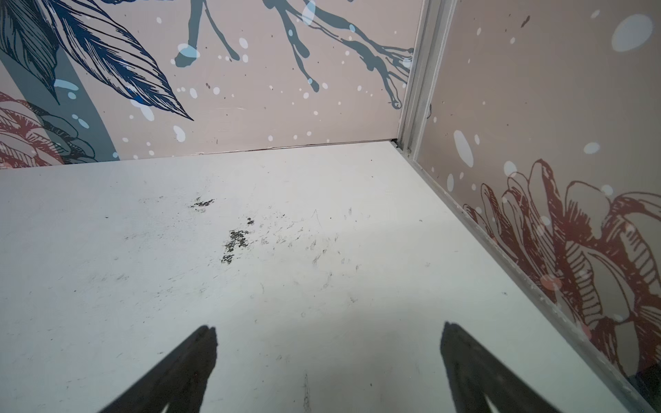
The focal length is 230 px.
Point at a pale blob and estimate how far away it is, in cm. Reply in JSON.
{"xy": [462, 145], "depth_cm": 37.5}
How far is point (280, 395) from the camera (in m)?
0.163
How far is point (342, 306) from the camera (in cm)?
21.4
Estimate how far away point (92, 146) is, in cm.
41.2
